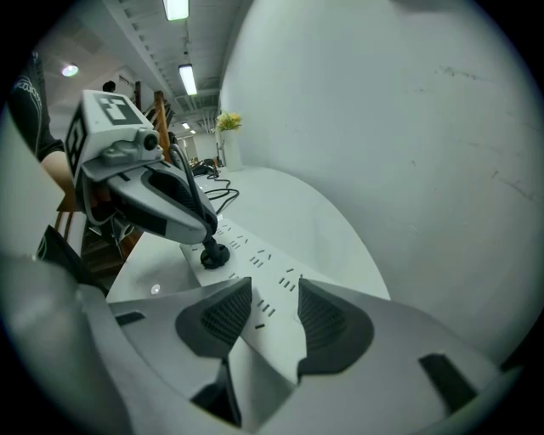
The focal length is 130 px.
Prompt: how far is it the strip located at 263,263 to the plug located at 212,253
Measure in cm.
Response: It comes to 5.7 cm.

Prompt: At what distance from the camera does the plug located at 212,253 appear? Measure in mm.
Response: I'd estimate 129 mm.

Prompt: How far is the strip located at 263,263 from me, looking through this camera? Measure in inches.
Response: 5.5 in from the camera.

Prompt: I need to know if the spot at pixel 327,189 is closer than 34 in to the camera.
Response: Yes

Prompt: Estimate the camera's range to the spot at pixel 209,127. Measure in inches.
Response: 140.4 in, roughly.

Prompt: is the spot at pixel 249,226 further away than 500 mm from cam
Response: No

